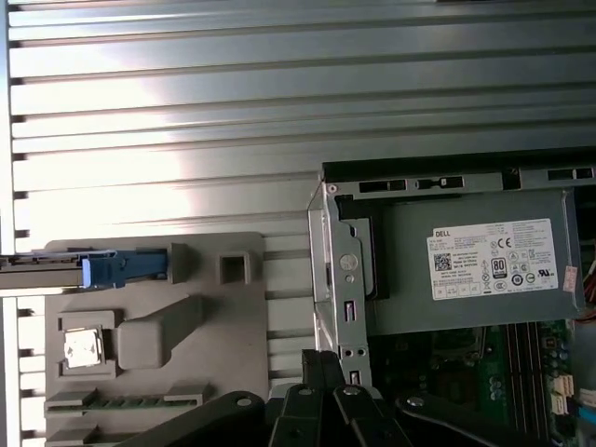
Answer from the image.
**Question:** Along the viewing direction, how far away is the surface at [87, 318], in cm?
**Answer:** Roughly 35 centimeters from the viewpoint.

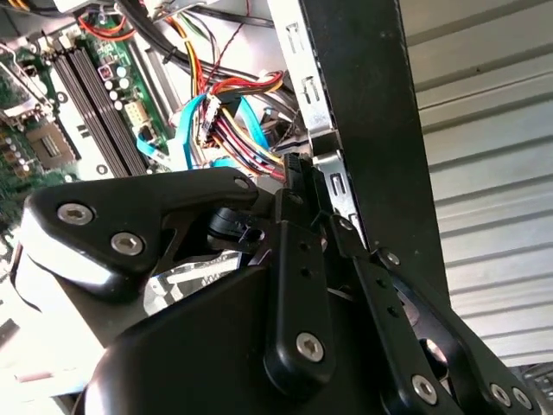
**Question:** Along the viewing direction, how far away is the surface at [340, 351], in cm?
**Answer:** Roughly 8 centimeters from the viewpoint.

